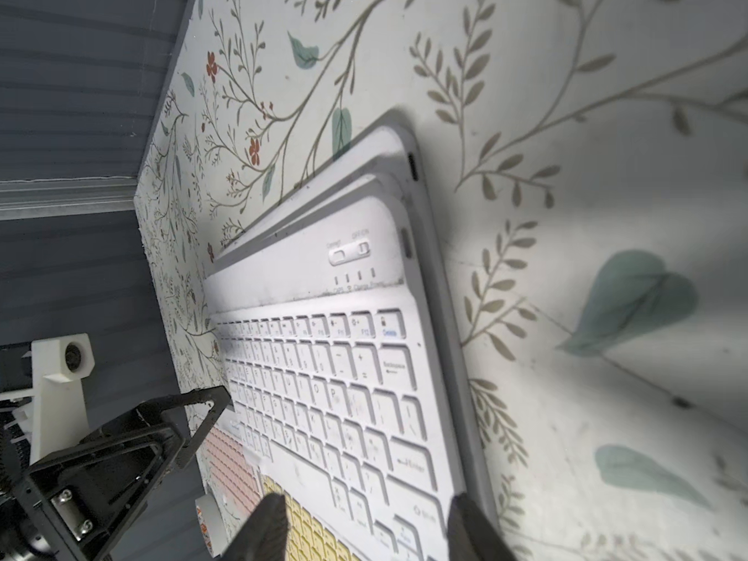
How far left or right of the fingertips is the white keypad near (332, 392)? Use meters. A rough figure will do. Reply in plain English.
Answer:
For the fingers to line up with the white keypad near (332, 392), the hand should shift 0.02 m to the left.
How far does the hand need to go straight ahead to be even with the white keypad near (332, 392)? Use meters. A rough figure will do. Reply in plain English.
Answer:
The remaining forward travel before the fingers are even with the white keypad near (332, 392) is 0.08 m.
